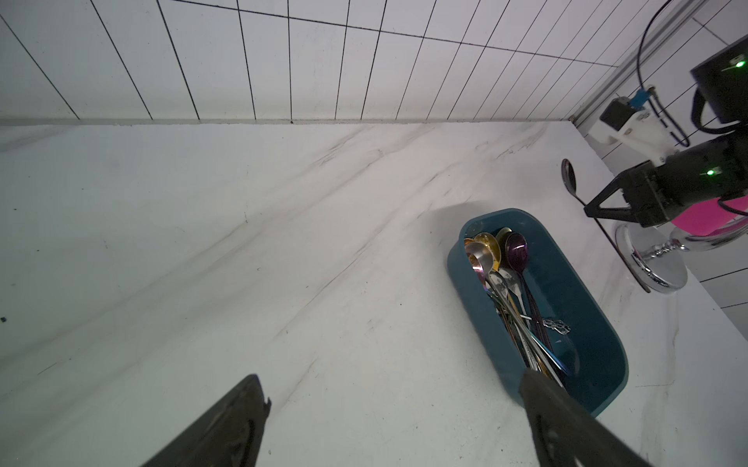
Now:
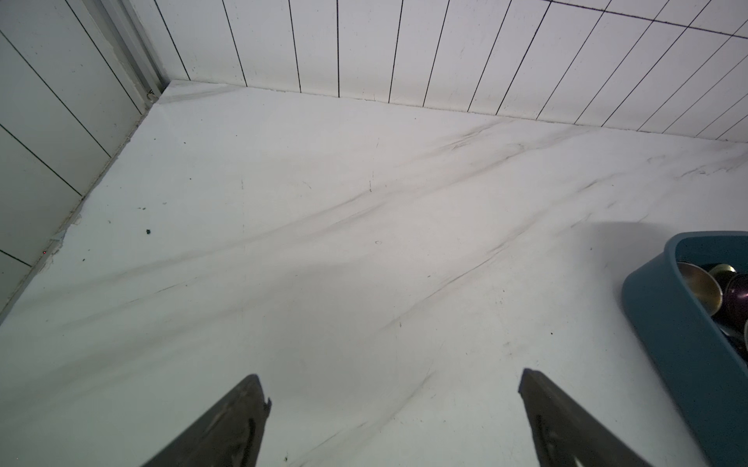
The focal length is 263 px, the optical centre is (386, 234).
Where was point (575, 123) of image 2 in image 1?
[426, 119]
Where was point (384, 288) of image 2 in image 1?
[271, 306]
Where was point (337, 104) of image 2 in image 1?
[197, 131]
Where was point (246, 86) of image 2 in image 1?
[78, 123]
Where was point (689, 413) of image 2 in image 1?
[478, 332]
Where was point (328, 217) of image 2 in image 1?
[209, 256]
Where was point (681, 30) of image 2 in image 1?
[482, 49]
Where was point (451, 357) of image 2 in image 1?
[328, 343]
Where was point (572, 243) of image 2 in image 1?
[417, 230]
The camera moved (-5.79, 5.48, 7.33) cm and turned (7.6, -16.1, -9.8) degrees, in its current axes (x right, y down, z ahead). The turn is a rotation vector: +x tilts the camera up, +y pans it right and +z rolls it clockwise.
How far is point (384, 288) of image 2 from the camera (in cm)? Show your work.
In image 1: (271, 306)
Lens distortion: small
With the camera's turn undone = (271, 306) rotated by (-7.6, 16.1, 9.8) degrees = (336, 323)
Disparity in x = 336 - 384 = -48 px
Pixels from centre = 336 - 386 = -50 px
Depth = (focal length * move right - pixels from centre * move ahead) / disparity = (263 * (-5.79) - (-50) * 7.33) / (-48) = (-1522.77 - (-366.5)) / (-48) = -1156.27 / (-48) = 24.1 cm
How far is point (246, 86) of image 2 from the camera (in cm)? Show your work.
In image 1: (78, 123)
Lens distortion: small, but non-square pixels can throw off triangulation
Estimated depth: about 35.7 cm
